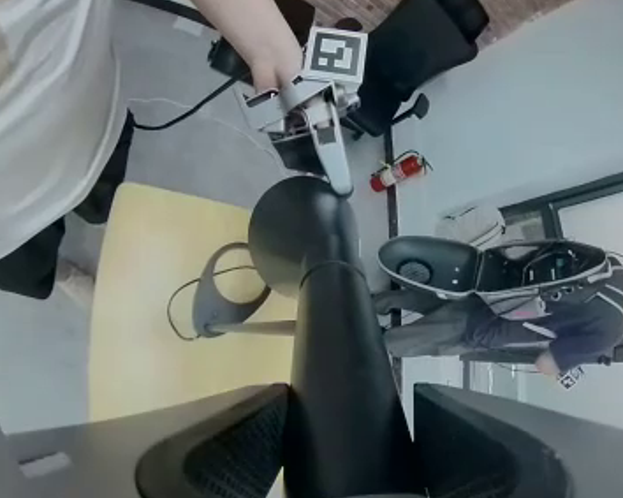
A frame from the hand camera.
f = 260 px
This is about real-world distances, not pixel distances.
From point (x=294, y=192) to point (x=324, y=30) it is 187 mm.
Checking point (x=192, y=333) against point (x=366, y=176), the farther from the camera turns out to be point (x=366, y=176).
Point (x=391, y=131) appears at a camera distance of 2146 mm.
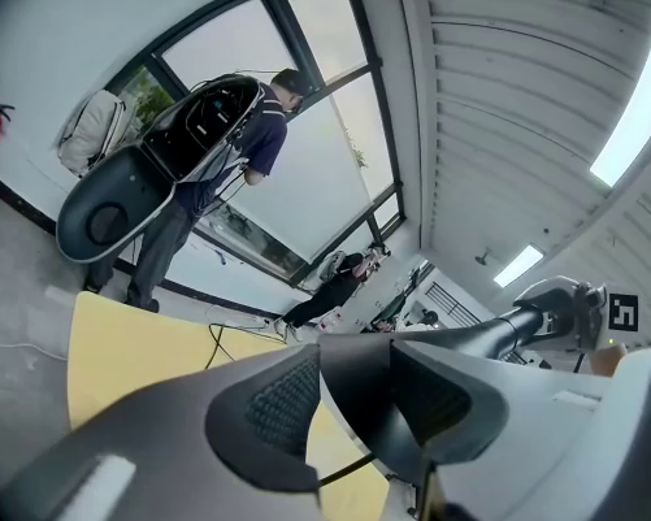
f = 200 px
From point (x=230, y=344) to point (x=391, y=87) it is 2299 mm.
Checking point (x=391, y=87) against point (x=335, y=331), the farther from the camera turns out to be point (x=335, y=331).
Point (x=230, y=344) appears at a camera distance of 480 mm.
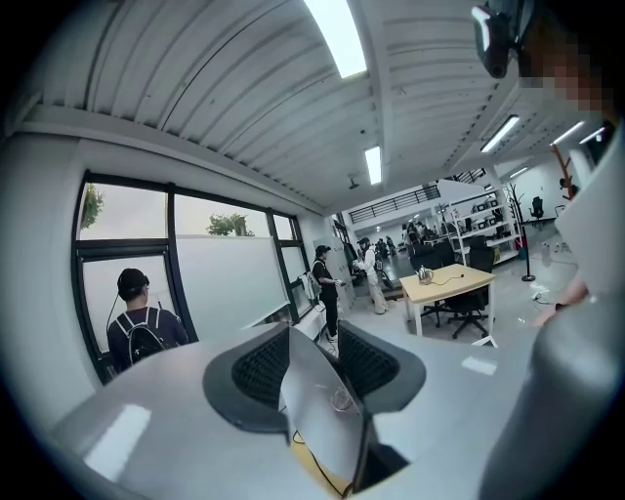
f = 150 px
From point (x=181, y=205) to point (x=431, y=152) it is 4302 mm.
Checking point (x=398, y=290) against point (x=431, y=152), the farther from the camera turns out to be point (x=398, y=290).
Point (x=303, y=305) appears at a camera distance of 2989 mm.
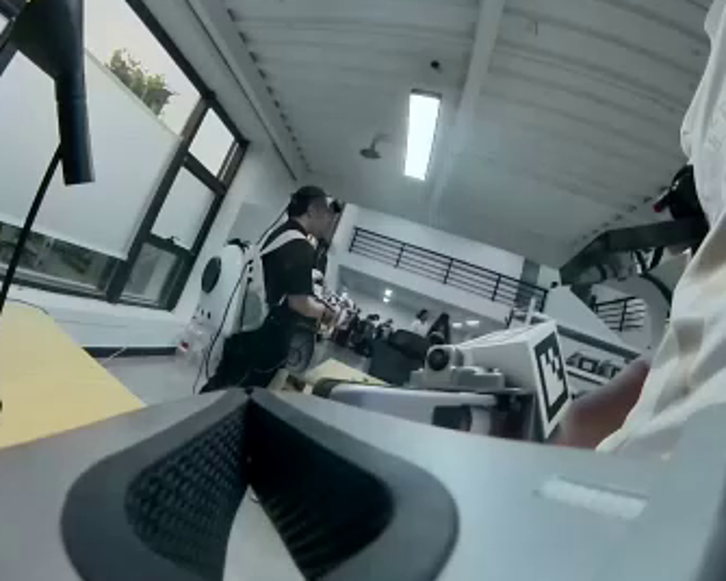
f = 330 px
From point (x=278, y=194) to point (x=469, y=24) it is 3115 mm.
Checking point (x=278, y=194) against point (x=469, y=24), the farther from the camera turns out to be point (x=278, y=194).
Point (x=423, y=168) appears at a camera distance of 2820 mm.
